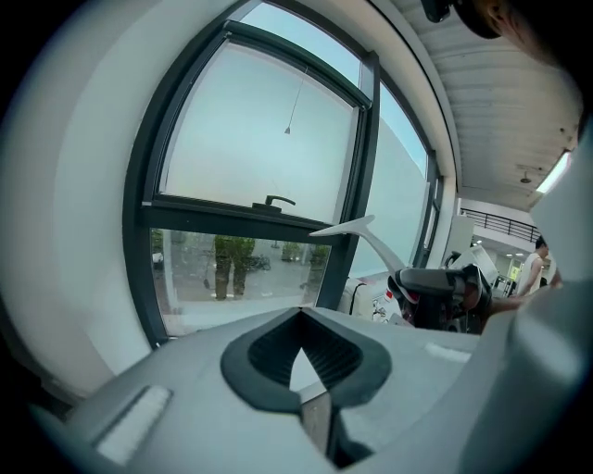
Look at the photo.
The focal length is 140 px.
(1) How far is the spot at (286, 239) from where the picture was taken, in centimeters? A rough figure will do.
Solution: 56
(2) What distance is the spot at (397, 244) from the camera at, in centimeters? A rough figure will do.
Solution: 132
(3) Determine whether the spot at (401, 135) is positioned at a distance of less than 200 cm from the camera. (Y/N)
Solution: Y
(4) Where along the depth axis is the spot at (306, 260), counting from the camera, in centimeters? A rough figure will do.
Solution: 81
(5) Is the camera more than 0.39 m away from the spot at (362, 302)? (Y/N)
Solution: Y
